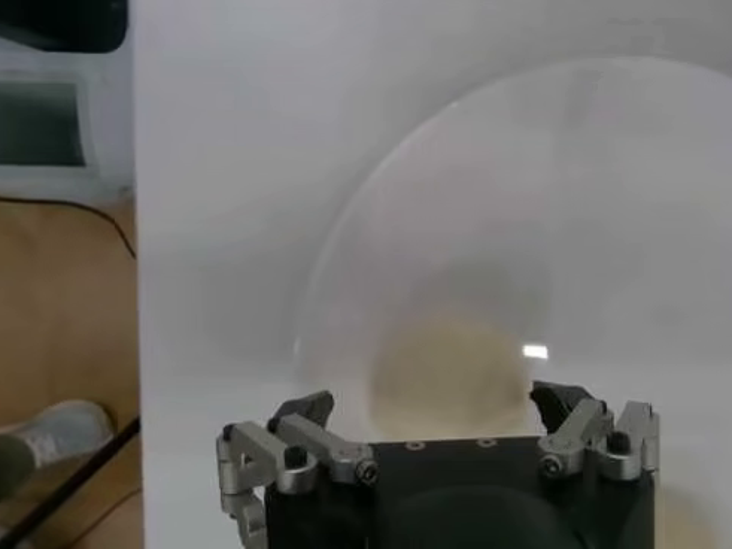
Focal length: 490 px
Can you tell if the plate at (598, 209) is more than 60 cm away from the camera? Yes or no?
Answer: no
I want to know how far the baozi at (442, 370) is from the camera. Report lengths in cm.
Answer: From where the picture was taken, the baozi at (442, 370) is about 25.3 cm away.
Need to know if the spot at pixel (114, 190) is further from the camera than the spot at pixel (383, 399). Yes or no?
Answer: yes
Tell me the distance from the camera to the spot at pixel (401, 331). Report lengths in cm.
Answer: In camera coordinates, the spot at pixel (401, 331) has a depth of 25.1 cm.
Report the point-to-point distance between the baozi at (442, 370) and the spot at pixel (395, 390). Report lengths in cm.
Answer: The distance from the baozi at (442, 370) to the spot at pixel (395, 390) is 2.6 cm.
Estimate the real-world distance between the plate at (598, 209) and the spot at pixel (358, 272). Report lengths in cm.
Answer: The distance separating the plate at (598, 209) and the spot at pixel (358, 272) is roughly 12.6 cm.
Can you tell if the spot at pixel (634, 475) is closer to the camera than the spot at pixel (231, 263)? Yes or no?
Answer: yes
Depth estimate for the spot at pixel (358, 272), please. Report lengths in cm.
Answer: The photo places the spot at pixel (358, 272) at a depth of 24.6 cm.
